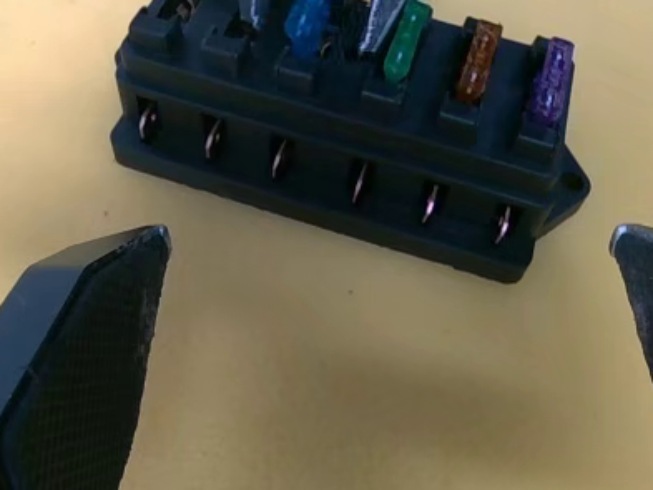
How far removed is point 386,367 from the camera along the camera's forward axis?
12.9cm

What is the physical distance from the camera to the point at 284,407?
12.3 centimetres

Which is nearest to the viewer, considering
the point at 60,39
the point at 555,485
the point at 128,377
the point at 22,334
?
the point at 22,334

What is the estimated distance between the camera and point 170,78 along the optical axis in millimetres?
129

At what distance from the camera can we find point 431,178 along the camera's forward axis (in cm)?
12.9

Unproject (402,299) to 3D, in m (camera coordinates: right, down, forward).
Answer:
(0.016, 0.011, 0.138)

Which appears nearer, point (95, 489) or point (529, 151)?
point (95, 489)

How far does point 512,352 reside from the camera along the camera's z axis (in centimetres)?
13.3

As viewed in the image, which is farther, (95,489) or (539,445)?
(539,445)

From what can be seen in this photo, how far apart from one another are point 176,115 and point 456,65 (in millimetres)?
59

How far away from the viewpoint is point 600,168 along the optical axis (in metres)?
0.156

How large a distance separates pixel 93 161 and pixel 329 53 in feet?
0.192

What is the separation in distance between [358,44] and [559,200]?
0.186ft

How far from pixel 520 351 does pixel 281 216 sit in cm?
5.8

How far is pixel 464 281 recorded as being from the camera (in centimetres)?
14.1

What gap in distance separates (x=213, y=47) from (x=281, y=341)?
0.058m

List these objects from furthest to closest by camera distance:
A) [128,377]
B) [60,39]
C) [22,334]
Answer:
[60,39] → [128,377] → [22,334]

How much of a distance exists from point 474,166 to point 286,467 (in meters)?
0.065

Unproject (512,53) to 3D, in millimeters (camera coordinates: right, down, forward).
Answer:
(40, -41, 136)

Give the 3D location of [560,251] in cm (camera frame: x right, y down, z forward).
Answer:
(5.3, 0.1, 14.7)

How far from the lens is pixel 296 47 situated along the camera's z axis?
12.5cm

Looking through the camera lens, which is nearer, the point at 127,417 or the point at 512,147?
the point at 127,417

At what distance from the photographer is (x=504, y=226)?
0.134 m
